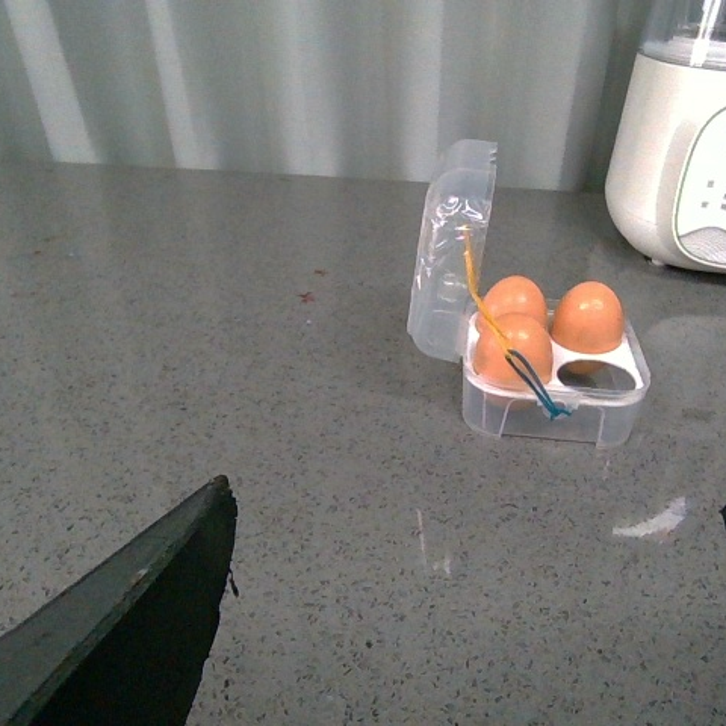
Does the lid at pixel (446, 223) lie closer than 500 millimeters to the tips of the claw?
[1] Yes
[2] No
1
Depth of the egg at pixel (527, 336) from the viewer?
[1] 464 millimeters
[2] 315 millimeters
2
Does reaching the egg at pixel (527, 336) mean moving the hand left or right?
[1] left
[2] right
2
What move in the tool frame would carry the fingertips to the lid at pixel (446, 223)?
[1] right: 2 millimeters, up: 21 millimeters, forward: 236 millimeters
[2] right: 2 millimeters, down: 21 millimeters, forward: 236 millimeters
2
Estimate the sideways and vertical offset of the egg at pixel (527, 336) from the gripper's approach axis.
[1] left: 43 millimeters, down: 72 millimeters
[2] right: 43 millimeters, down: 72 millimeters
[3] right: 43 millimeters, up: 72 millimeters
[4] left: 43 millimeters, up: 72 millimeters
2
